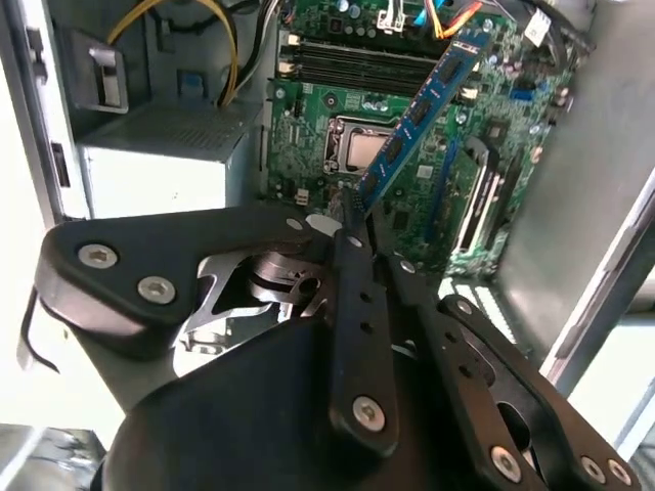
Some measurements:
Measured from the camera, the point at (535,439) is 9.1cm away.
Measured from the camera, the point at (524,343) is 35.6cm away.
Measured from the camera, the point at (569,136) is 33.0cm away.
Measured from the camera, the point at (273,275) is 11.3cm away.
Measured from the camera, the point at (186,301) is 7.6cm away.
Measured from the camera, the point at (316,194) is 38.9cm away.
